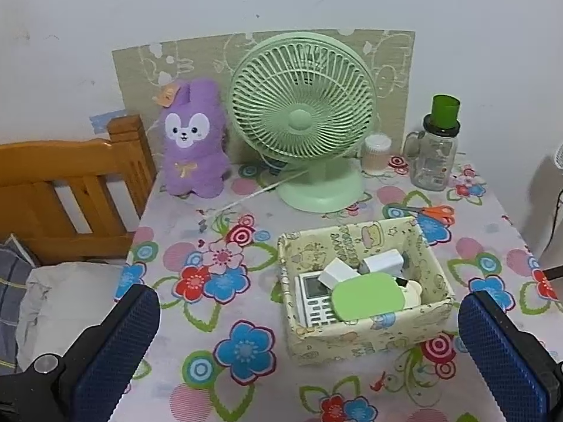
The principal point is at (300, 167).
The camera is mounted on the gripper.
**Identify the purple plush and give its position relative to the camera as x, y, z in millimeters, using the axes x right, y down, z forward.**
(-206, -42, 652)

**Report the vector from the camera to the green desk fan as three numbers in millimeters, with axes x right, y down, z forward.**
(-7, -116, 476)

